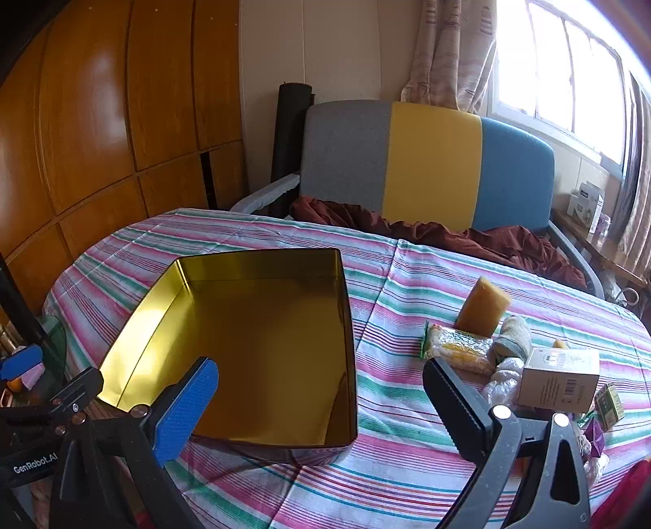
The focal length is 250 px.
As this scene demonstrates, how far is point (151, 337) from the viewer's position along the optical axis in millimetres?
297

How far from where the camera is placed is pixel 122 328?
240mm

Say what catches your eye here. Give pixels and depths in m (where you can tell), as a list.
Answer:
- ochre wedge (484,312): 0.272 m
- shallow square gold-lined metal tin (260,350): 0.288 m
- cardboard box (560,379)

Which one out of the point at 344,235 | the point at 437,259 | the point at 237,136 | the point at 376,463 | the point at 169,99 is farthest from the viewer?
the point at 237,136

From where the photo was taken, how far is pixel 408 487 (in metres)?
0.15

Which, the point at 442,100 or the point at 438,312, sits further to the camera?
the point at 442,100

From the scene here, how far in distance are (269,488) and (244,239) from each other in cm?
47.1

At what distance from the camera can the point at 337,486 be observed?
16.0 cm

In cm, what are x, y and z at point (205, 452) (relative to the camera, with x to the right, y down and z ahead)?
(-10.9, 16.0, 18.0)

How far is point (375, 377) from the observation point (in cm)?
25.7

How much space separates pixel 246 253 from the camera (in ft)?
1.23

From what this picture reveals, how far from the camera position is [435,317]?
1.054 ft

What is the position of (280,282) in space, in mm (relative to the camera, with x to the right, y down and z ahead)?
(-62, -2, 392)

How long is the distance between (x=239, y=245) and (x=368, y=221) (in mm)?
309

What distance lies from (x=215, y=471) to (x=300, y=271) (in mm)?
300

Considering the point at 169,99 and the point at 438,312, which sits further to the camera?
the point at 169,99

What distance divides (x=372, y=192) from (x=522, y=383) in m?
0.91

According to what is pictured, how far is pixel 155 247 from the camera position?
530 millimetres
